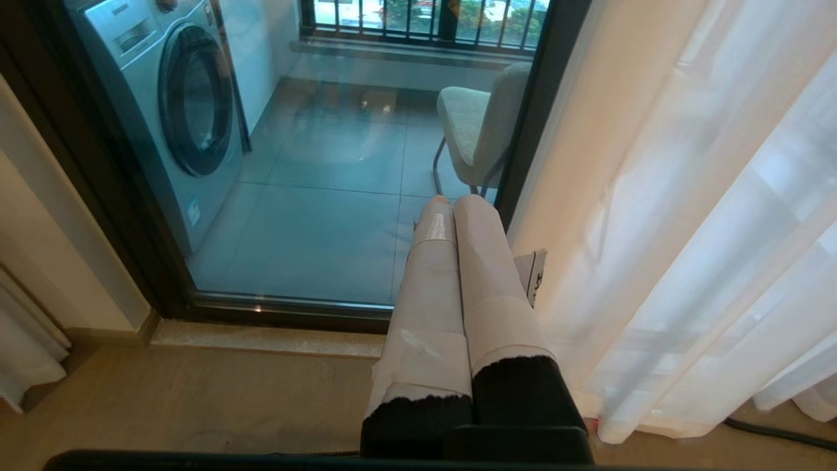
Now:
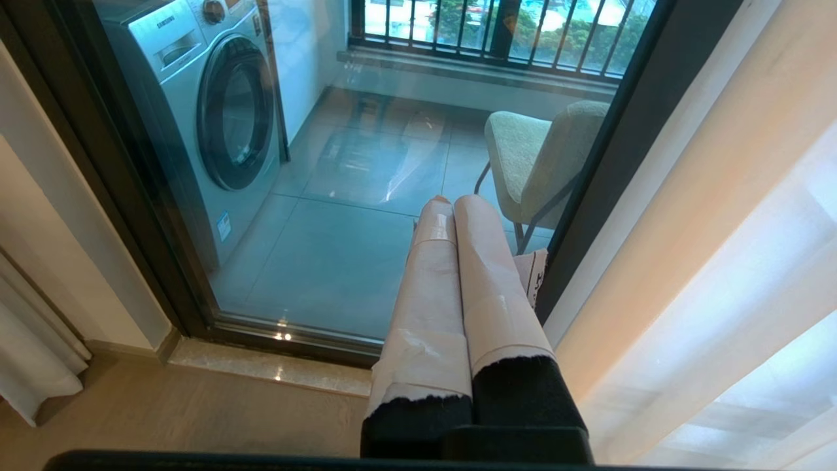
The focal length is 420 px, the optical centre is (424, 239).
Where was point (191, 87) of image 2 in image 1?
[151, 74]
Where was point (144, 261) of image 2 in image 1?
[116, 248]
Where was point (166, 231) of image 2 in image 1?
[137, 218]
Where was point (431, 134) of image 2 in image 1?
[387, 117]
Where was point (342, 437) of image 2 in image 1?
[326, 393]
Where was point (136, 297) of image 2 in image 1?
[112, 283]
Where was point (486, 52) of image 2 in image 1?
[434, 35]
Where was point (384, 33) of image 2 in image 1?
[335, 22]
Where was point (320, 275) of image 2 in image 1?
[291, 250]
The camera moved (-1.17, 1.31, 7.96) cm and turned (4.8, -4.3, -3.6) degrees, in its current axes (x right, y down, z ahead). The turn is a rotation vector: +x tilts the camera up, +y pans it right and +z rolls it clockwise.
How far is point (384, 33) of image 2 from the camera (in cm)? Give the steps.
Match in image 1: (335, 22)
Lens distortion: small
Without the rotation = (335, 22) rotated by (-4.8, 4.3, 3.6) degrees = (382, 63)
Disparity in y = 63 - 33 = 30 px
Pixels from centre = 63 - 239 = -176 px
Depth = (focal length * move down - pixels from centre * move ahead) / disparity = (420 * 1.31 - (-176) * 7.96) / 30 = (550.2 - (-1400.96)) / 30 = 1951.16 / 30 = 65.0 cm
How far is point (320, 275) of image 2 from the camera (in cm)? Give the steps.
Match in image 1: (291, 250)
Lens distortion: small
Without the rotation = (291, 250) rotated by (-4.8, 4.3, 3.6) degrees = (323, 277)
Disparity in x = 323 - 320 = 3 px, too small to triangulate
Depth by eye ~ 109.3 cm
